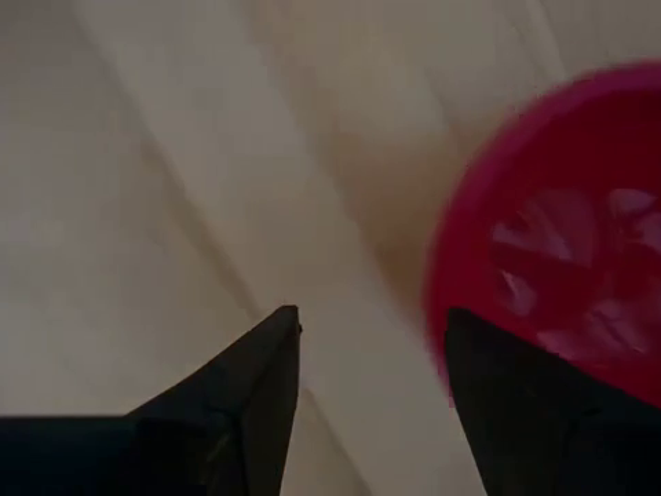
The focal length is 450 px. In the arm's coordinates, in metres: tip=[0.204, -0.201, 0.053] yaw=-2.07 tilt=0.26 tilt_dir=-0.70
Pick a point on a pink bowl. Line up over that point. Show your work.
Pink bowl: pixel (627, 236)
Where the gripper would land: (361, 286)
Error right in the image ≈ 0.068 m
Error up in the image ≈ 0.022 m
Image right, in the arm's axes = (cos(yaw), sin(yaw)) = (cos(-2.07), sin(-2.07)) = (-0.479, -0.878)
Image up, in the arm's axes = (-sin(yaw), cos(yaw)) = (0.878, -0.479)
Move = error right · image right + error up · image up = 0.068 · (-0.479, -0.878) + 0.022 · (0.878, -0.479) = (-0.013, -0.070) m
Goal = tip + move = (0.204, -0.201) + (-0.013, -0.070) = (0.191, -0.271) m
Length of the move = √((-0.013)² + (-0.070)²) = 0.071 m
Already lined up (within 0.02 m)? 0.071 ≥ 0.02, so no
